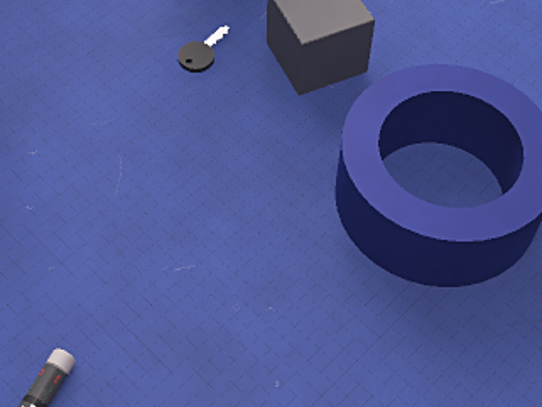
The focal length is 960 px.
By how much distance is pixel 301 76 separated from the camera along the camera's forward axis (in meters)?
0.568

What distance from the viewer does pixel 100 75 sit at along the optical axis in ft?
1.935

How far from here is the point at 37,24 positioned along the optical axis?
61.1cm

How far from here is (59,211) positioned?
21.10 inches

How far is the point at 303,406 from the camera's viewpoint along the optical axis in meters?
0.478

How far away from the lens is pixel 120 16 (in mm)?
617

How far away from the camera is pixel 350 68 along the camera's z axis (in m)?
0.583
